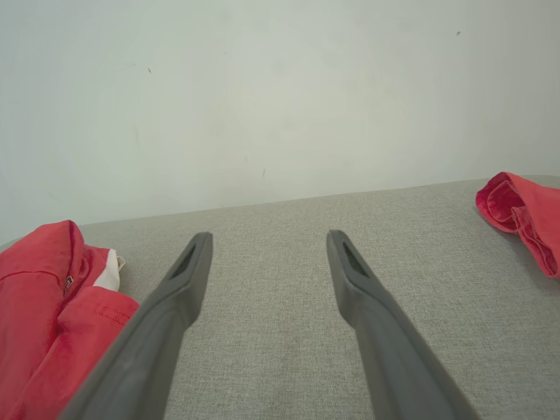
(1) Find any garment and give the pixel.
Solution: <5, 308>
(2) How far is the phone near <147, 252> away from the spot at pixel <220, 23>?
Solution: phone not found
